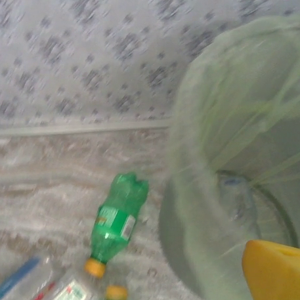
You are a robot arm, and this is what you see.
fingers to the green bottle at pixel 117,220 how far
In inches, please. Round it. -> Roughly 11 in.
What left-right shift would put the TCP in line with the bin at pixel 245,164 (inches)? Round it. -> For the bin at pixel 245,164: 8 in to the right.
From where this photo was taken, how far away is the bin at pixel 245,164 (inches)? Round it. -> Roughly 16 in.
